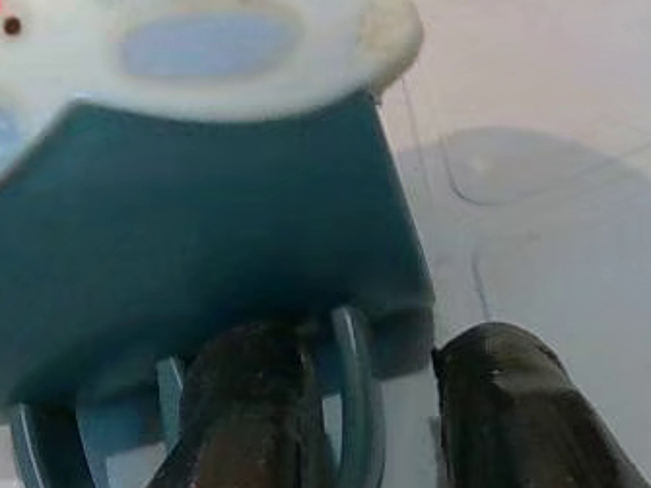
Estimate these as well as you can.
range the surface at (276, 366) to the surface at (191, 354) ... 21 millimeters
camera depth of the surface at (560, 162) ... 144 millimeters
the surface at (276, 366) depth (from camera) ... 87 millimeters
